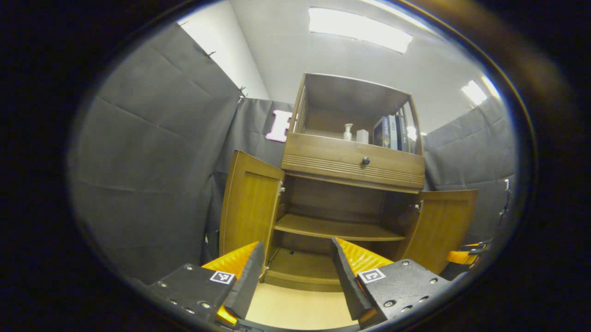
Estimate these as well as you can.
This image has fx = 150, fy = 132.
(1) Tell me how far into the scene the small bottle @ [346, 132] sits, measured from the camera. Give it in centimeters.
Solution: Close to 82.8 centimetres.
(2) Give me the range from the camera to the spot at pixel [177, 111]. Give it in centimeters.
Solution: 66.5 centimetres from the camera.
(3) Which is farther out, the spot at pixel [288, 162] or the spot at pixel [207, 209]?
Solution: The spot at pixel [207, 209] is farther.
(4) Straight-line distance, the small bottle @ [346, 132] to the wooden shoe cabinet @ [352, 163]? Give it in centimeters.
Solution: My estimate is 38.8 centimetres.
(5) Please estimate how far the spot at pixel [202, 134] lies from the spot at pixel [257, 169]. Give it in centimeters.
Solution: 86.2 centimetres or so.
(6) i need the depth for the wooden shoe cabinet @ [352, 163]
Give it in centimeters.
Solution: That's 52.6 centimetres.
